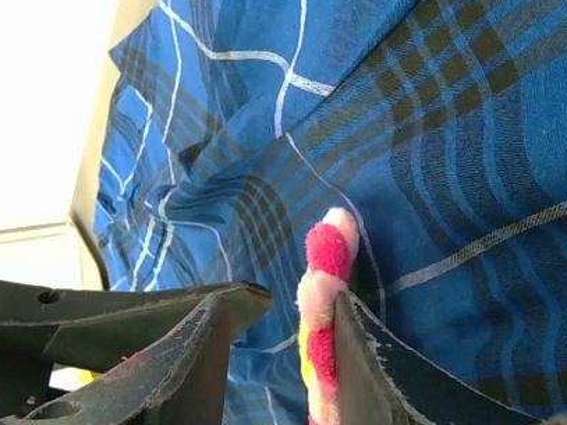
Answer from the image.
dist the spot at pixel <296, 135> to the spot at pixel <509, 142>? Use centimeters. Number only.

8.7

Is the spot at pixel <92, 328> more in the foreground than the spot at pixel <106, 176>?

yes

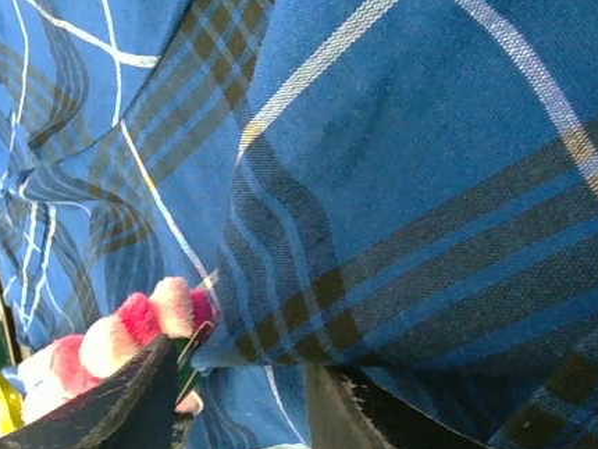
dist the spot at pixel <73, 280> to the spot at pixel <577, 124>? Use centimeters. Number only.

33.3

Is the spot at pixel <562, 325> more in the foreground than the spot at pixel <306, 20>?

yes

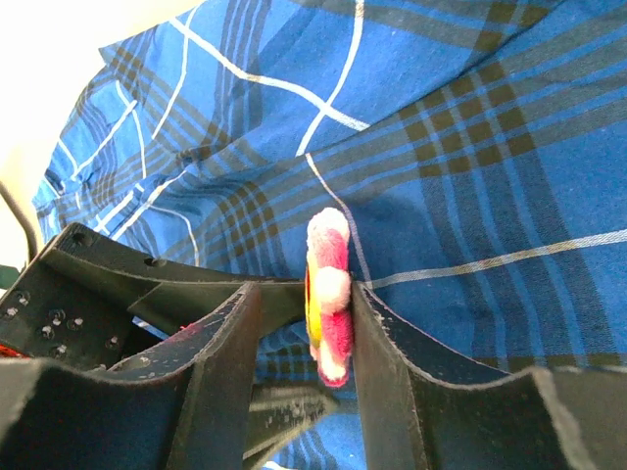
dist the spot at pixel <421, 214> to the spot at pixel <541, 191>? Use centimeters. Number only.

3.9

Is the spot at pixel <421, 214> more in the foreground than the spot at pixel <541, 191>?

no

